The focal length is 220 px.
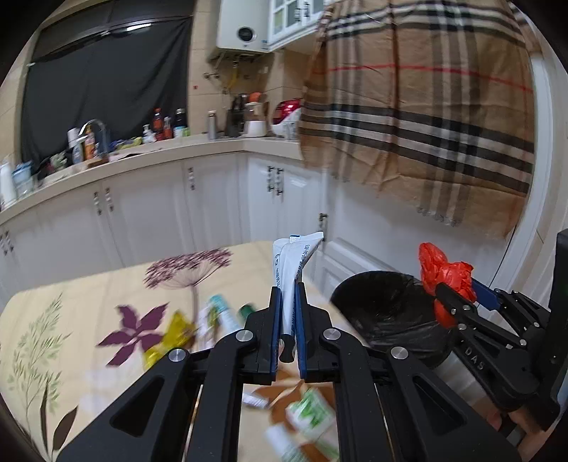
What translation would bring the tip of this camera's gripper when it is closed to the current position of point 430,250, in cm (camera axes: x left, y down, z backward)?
(-15.2, -2.2, -6.4)

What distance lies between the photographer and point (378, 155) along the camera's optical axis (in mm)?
434

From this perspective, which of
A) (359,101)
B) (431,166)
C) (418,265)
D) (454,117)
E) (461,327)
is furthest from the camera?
(418,265)

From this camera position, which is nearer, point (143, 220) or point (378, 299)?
point (378, 299)

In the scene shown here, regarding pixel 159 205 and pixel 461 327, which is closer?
pixel 461 327

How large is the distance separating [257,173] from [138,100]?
1.100 meters

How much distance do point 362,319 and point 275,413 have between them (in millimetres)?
348

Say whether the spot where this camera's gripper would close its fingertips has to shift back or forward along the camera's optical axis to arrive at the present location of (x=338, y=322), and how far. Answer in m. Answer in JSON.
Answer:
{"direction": "forward", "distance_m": 0.130}

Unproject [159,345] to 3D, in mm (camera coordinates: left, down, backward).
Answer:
(147, 124, -198)

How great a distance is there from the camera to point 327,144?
56.7 centimetres

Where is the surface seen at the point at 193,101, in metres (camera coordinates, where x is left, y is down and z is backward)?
(0.673, -0.980, -1.232)

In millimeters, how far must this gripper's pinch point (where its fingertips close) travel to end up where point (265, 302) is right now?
174

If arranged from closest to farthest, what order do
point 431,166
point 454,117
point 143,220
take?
point 454,117
point 431,166
point 143,220

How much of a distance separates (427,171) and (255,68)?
1581 millimetres

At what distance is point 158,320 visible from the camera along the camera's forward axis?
24.8cm

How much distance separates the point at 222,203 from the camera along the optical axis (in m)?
1.146

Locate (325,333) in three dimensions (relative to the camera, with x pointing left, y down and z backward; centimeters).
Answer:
(-1.5, 3.6, -7.7)

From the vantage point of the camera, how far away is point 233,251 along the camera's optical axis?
41.0 cm

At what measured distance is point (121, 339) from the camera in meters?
0.206

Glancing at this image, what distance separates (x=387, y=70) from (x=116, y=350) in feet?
2.240

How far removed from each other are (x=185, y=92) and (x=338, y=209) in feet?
4.660

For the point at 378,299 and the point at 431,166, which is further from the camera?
the point at 378,299

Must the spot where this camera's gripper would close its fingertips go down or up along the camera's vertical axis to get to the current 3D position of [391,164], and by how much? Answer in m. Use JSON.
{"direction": "up", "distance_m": 0.197}

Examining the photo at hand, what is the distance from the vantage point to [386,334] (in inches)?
16.33

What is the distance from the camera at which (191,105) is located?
1242 millimetres

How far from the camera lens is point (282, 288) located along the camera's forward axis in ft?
0.394
